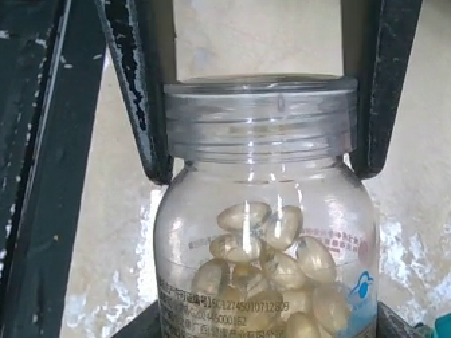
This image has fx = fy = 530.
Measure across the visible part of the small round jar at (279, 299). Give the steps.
Physical span ≈ 4.7 cm
Endpoints: (159, 299), (376, 299)
Span in pixels = 376 - 159 = 217 px
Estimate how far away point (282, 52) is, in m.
0.387
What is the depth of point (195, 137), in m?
0.098
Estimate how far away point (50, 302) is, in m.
0.324
